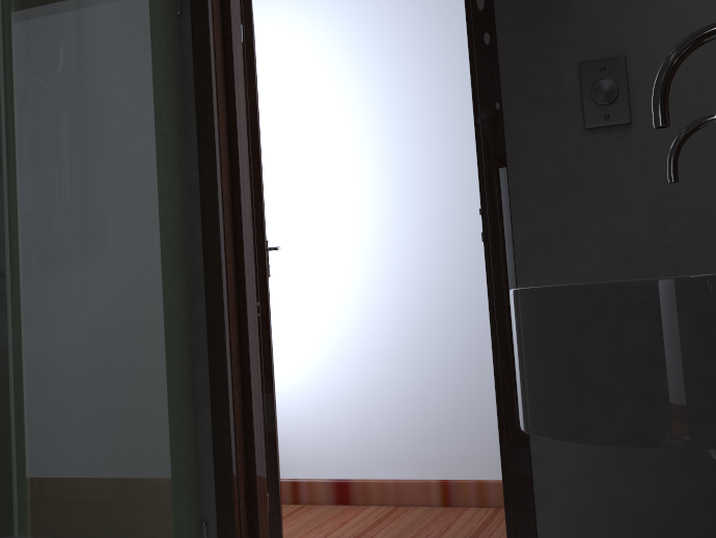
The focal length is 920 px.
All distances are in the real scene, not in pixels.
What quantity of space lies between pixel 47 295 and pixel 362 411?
7.44 ft

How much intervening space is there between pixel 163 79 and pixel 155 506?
1.13 metres

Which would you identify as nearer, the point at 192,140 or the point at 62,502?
the point at 62,502

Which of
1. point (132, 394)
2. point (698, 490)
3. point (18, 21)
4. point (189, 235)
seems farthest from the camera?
point (189, 235)

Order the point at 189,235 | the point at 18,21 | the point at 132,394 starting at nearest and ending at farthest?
the point at 18,21 < the point at 132,394 < the point at 189,235

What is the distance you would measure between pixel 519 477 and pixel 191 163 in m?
1.22

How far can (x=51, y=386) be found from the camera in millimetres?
1984

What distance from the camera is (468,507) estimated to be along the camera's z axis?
3.89 metres

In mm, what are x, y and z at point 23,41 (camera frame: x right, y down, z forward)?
(-728, -495, 1966)

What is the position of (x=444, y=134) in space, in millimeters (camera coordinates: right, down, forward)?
(375, -582, 3967)

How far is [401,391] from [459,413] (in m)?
0.27

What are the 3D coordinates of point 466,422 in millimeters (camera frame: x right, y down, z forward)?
(455, 642, 3916)

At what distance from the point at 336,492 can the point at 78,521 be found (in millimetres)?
2149

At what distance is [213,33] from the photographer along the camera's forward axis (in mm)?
2590

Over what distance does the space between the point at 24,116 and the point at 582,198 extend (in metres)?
1.29

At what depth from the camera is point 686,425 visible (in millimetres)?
900

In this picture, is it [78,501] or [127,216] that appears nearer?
[78,501]

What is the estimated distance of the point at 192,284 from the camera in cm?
258

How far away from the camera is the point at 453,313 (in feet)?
12.9

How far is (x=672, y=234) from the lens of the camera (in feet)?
7.03

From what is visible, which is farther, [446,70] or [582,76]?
[446,70]

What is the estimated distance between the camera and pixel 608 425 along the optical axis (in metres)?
0.94

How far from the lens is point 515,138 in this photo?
227 cm
